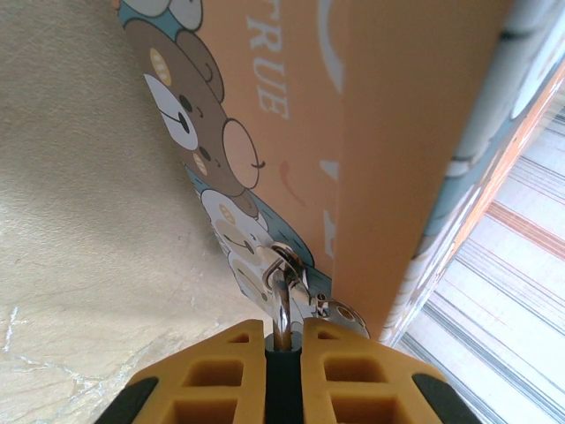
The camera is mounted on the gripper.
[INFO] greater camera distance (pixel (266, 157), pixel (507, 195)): pixel (507, 195)
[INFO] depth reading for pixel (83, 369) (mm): 160
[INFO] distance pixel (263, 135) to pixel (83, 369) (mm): 156
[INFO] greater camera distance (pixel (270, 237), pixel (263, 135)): pixel (270, 237)
